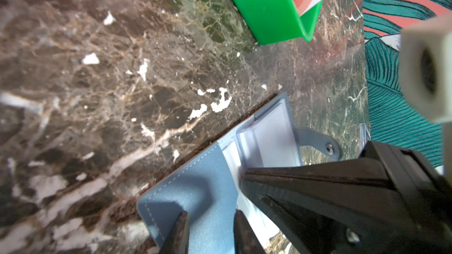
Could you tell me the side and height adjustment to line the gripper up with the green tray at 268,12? right 4.2cm / up 10.1cm
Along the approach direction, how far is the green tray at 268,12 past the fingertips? roughly 7.7cm
